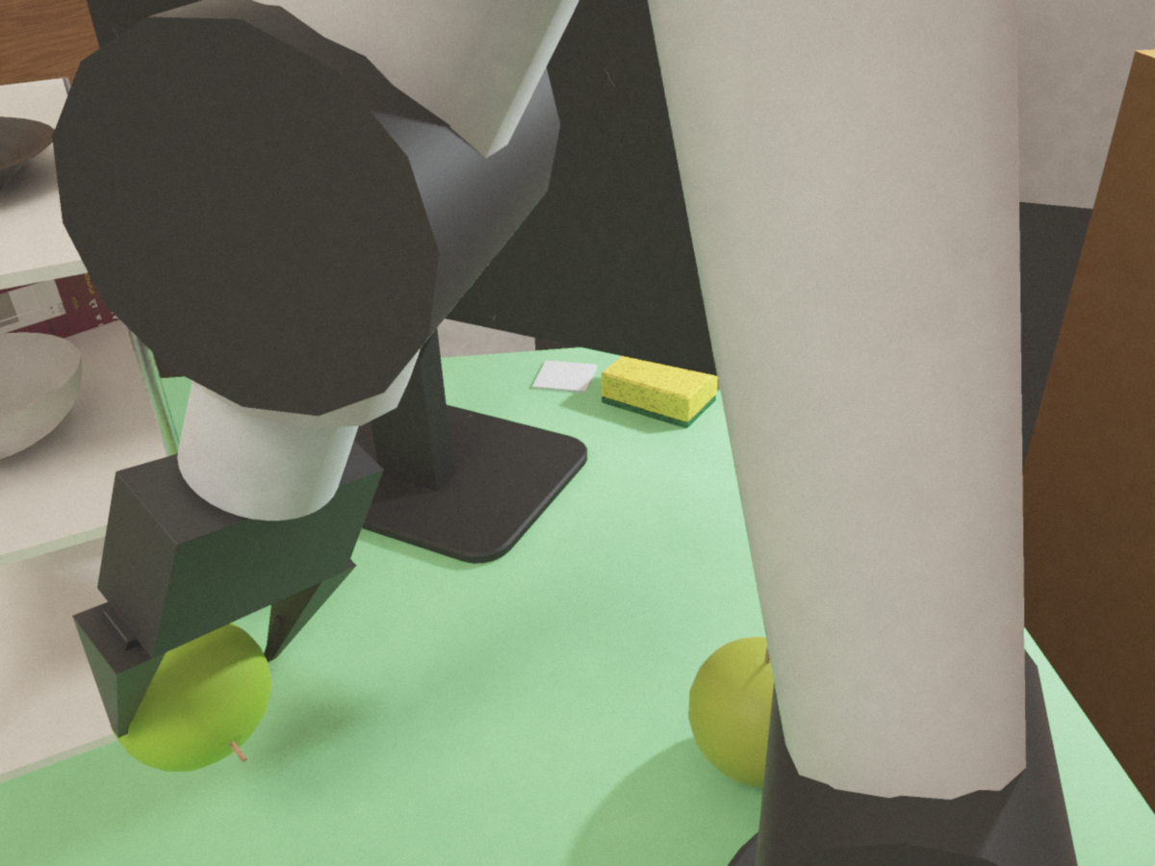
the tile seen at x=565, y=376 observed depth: 91 cm
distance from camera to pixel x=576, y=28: 54 cm
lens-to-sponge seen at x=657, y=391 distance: 83 cm
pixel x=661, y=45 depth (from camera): 23 cm
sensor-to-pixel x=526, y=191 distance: 31 cm
